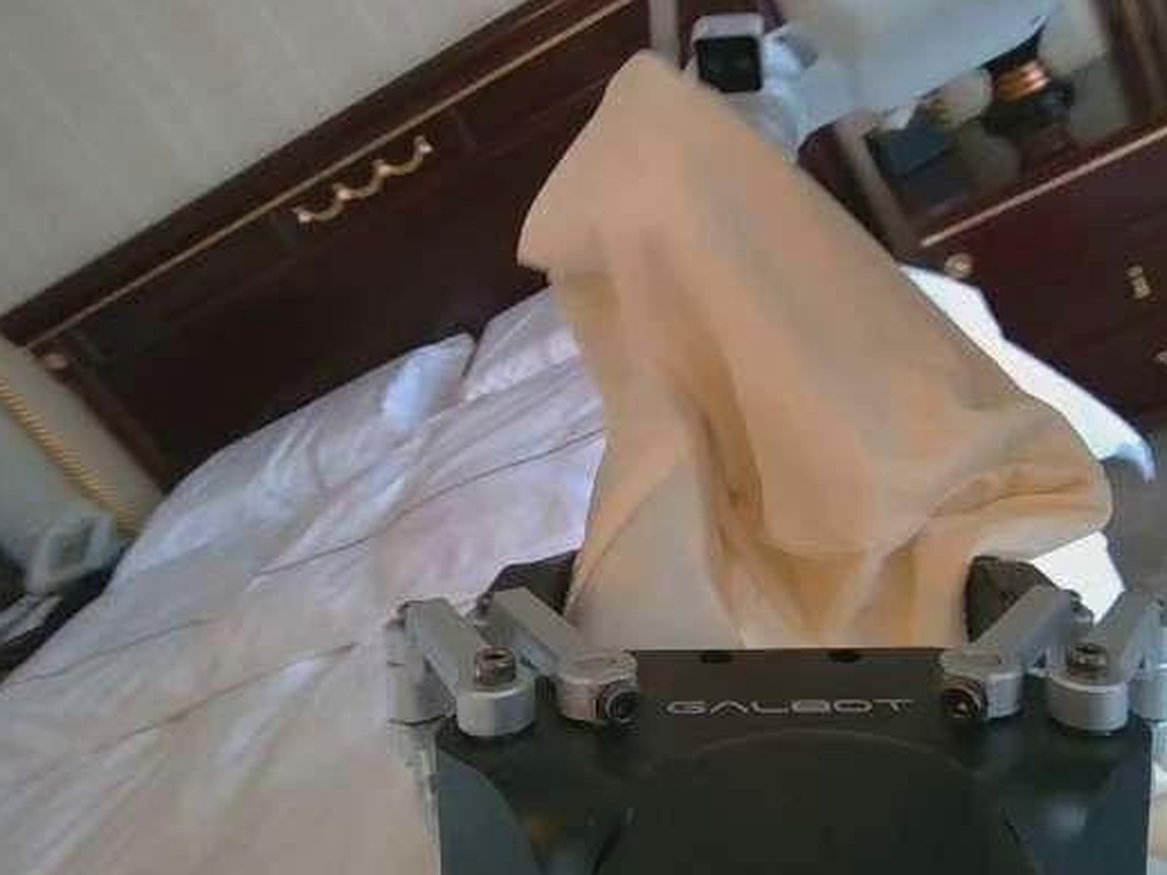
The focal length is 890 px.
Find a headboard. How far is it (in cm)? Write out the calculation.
Position in the image: (358, 246)
Edges: (317, 129), (440, 336)
Span in pixels = sqrt((440 - 317)^2 + (336 - 129)^2) = 241 px
Physical span: about 52.1 cm
Depth = focal length * physical span / span in pixels = 890 * 52.1 / 241 = 192.4 cm
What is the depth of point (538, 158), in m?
1.910
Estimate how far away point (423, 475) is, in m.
1.300
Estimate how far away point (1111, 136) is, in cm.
141.1
